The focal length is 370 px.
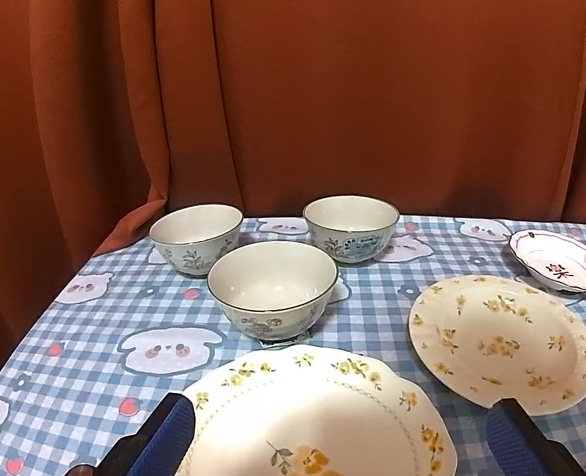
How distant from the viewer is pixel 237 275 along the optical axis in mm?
398

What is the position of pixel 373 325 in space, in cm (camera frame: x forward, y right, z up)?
(39.3, 8.8, -9.5)

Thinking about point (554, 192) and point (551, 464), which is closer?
point (551, 464)

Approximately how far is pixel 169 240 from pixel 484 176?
0.524 m

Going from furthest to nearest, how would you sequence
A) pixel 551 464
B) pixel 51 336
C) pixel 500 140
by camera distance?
pixel 500 140 > pixel 51 336 > pixel 551 464

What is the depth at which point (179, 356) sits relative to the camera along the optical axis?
1.200ft

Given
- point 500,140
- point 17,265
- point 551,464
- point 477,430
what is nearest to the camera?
point 551,464

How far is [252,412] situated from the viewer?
282 millimetres

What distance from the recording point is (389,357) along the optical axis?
1.144 ft

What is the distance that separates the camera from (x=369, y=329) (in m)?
0.387

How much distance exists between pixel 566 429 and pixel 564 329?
12.1 cm

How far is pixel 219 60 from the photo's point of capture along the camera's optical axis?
1.725 ft

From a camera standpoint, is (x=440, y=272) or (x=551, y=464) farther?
(x=440, y=272)

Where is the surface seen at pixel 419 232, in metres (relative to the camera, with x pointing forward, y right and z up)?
(0.595, 0.208, 0.013)

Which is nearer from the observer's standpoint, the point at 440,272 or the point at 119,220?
the point at 440,272

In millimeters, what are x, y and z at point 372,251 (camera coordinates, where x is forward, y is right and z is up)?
(469, 101, -16)

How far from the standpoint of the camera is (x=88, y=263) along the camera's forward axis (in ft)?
1.844

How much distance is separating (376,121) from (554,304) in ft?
1.239

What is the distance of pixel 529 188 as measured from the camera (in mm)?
583

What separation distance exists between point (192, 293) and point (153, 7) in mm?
438

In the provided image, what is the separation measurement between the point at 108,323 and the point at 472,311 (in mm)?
437

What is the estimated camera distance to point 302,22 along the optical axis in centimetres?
49.3
